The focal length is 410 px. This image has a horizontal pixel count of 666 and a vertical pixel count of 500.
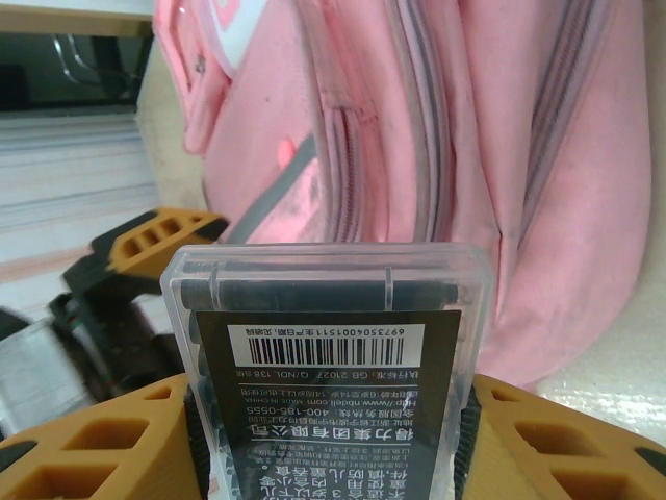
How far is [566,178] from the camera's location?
0.166m

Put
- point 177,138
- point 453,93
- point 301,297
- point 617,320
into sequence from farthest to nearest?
point 177,138 → point 617,320 → point 453,93 → point 301,297

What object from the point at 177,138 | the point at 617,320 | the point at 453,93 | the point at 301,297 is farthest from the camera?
the point at 177,138

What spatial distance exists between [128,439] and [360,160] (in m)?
0.122

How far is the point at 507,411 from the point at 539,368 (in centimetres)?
15.4

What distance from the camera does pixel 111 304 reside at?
0.211m

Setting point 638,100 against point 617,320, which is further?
point 617,320

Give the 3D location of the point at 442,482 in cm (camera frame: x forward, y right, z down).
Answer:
(8.7, 2.3, 5.0)

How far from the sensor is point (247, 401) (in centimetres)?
7.9

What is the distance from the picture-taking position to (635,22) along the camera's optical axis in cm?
15.0

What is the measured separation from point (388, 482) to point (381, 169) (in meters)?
0.114

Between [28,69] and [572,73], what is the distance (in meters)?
3.336

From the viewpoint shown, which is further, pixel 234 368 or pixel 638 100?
pixel 638 100

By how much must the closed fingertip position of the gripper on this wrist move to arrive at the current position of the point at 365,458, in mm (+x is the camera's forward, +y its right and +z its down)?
(-9, 5, 8)

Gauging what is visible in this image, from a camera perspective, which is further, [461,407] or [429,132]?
[429,132]

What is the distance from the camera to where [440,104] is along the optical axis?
0.146 metres

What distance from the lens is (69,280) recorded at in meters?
0.207

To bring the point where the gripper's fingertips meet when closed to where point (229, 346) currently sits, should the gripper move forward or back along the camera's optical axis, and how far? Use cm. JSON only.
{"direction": "back", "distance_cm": 2.1}

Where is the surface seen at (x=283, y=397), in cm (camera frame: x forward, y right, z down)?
(7.8, -1.0, 2.9)

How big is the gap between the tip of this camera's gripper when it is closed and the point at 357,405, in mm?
17

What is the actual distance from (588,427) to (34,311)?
89.2 centimetres

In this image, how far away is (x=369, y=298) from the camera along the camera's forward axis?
0.218 ft

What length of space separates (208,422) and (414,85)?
12.6cm

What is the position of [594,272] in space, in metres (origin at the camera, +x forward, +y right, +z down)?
(0.174, 0.112, 0.010)

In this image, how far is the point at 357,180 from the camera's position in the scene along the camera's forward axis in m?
0.162

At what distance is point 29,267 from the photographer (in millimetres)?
741

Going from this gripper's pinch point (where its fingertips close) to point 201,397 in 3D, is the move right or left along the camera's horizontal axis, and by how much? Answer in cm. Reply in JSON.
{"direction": "left", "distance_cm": 2.8}
